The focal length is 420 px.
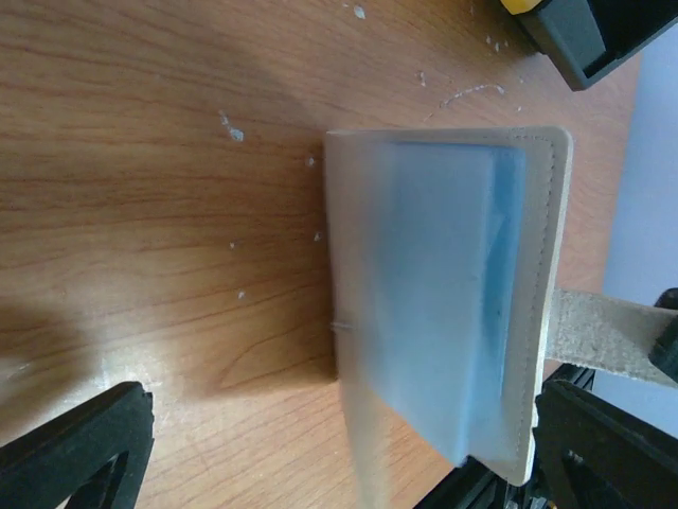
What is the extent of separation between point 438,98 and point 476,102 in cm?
4.3

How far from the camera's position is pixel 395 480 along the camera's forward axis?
231mm

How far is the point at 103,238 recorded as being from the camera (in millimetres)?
100

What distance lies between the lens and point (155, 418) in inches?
4.63

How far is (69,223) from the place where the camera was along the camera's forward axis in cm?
9.5

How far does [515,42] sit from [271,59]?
0.199 m

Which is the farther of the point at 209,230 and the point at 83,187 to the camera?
the point at 209,230

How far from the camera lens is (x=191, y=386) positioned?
0.410ft

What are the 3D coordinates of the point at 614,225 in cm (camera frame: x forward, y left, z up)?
(63.2, -43.1, 4.7)

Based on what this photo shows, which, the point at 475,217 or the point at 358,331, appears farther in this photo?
the point at 358,331

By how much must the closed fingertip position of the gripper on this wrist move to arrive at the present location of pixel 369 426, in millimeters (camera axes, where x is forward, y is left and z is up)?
(107, -15, -49)

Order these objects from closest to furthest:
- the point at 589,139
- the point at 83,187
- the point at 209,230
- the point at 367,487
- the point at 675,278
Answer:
1. the point at 83,187
2. the point at 209,230
3. the point at 367,487
4. the point at 589,139
5. the point at 675,278

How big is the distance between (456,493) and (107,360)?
0.999 ft

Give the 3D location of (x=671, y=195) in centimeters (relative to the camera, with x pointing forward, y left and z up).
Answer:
(59.1, -48.4, 8.7)

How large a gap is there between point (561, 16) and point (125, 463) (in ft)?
0.835

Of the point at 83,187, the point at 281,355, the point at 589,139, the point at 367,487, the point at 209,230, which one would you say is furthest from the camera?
the point at 589,139

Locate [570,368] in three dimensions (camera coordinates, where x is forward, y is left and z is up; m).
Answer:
(0.542, -0.310, -0.149)

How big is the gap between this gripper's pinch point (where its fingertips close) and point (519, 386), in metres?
0.044

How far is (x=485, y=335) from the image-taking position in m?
0.104

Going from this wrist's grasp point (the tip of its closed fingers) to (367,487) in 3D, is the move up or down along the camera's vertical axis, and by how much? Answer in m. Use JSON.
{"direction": "down", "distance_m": 0.083}

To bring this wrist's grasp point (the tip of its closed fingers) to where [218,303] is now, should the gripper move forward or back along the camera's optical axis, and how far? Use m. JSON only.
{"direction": "forward", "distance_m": 0.033}

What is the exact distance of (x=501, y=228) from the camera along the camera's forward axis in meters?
0.094

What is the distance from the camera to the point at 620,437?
0.069 metres

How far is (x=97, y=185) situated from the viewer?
0.098 metres

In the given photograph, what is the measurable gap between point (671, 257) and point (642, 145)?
0.553 ft

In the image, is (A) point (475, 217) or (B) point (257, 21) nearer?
(A) point (475, 217)

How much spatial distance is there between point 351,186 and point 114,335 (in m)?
0.084
